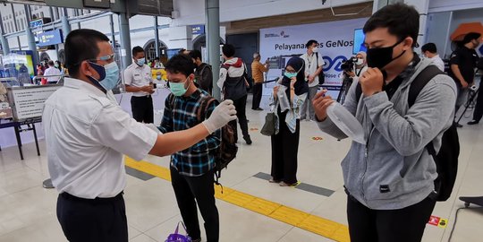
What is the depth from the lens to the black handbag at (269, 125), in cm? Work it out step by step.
Edge pixels: (274, 112), (266, 136)
Actual size parallel to the image plane ≈ 26.0 cm
Size in the image = √((274 - 266)² + (136 - 112)²) = 25 px
Focal length ≈ 280 px
Distance = focal length × actual size / size in the image = 280 × 26.0 / 25 = 291.2 cm
